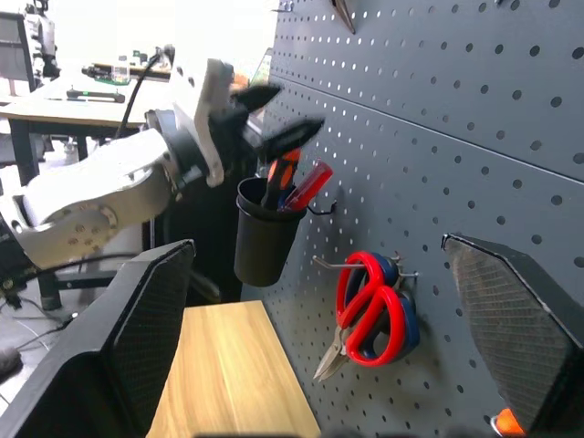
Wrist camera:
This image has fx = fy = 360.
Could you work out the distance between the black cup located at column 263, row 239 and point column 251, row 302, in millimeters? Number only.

275

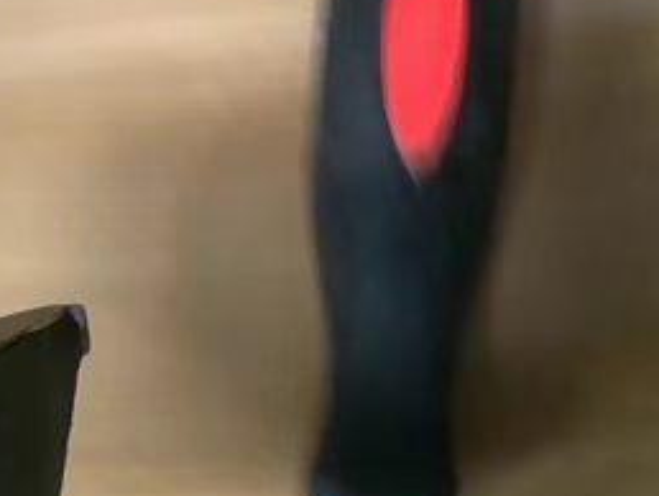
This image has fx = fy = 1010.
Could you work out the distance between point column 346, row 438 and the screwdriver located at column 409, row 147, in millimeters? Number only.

34

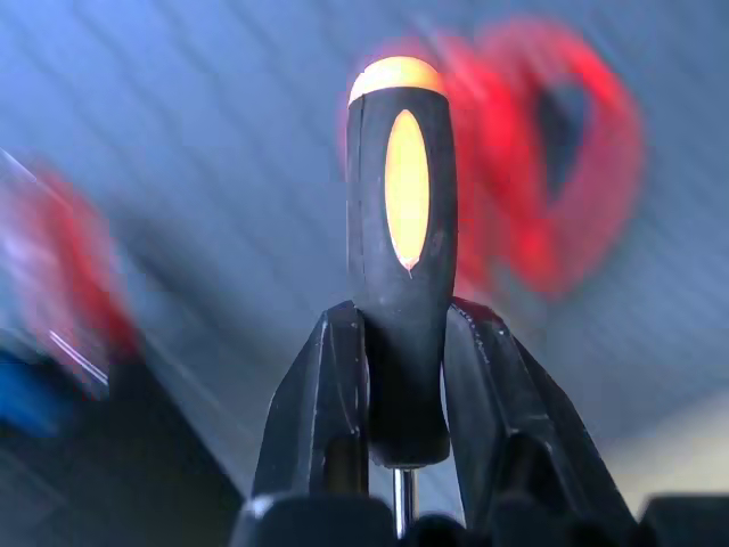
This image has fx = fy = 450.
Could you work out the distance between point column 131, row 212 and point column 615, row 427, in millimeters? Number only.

284

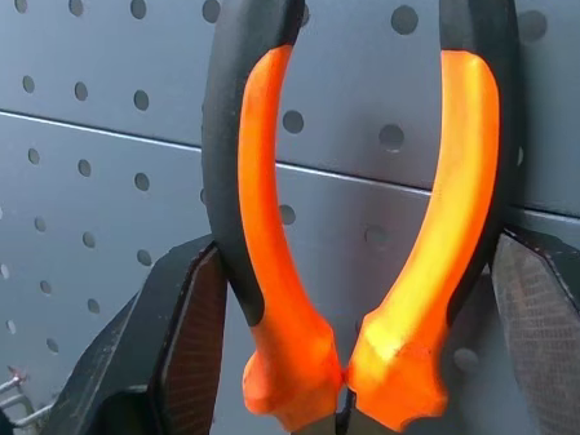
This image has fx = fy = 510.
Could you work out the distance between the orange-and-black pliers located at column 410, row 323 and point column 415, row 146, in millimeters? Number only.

43

